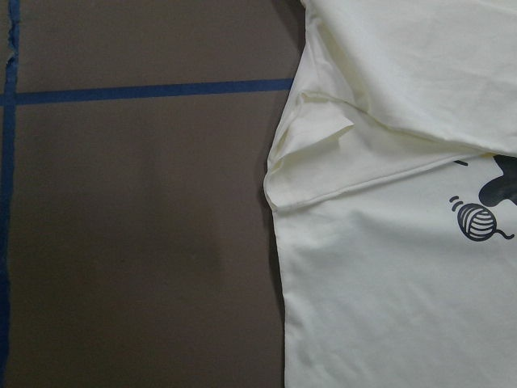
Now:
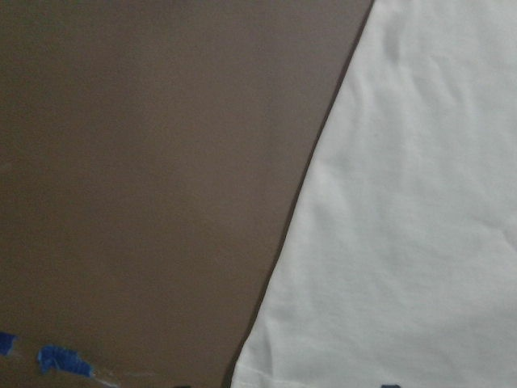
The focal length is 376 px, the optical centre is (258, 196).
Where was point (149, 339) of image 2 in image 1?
out of view
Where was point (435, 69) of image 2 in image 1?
[337, 357]
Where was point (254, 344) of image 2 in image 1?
out of view
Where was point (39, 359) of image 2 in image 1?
out of view
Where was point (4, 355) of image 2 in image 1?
out of view
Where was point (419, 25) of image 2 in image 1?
[317, 334]
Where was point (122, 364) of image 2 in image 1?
out of view
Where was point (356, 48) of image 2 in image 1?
[286, 366]
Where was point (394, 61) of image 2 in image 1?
[311, 364]
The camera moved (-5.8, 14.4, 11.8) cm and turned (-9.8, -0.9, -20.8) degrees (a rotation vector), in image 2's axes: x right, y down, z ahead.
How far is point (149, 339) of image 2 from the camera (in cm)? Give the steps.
In image 1: out of view, so can't triangulate
Depth by eye ≈ 17.1 cm
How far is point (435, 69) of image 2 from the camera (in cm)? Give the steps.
In image 1: (337, 357)
Lens distortion: small
With the camera's turn undone = (337, 357) rotated by (9.8, 0.9, 20.8) degrees = (290, 304)
Disparity in y = 304 − 69 = 235 px
Pixels from centre = 304 − 196 = 108 px
Depth = (focal length × move down − pixels from centre × move ahead) / disparity = (376 × 14.4 − 108 × 11.8) / 235 = (5414.4 − 1274.4) / 235 = 4140 / 235 = 17.6 cm
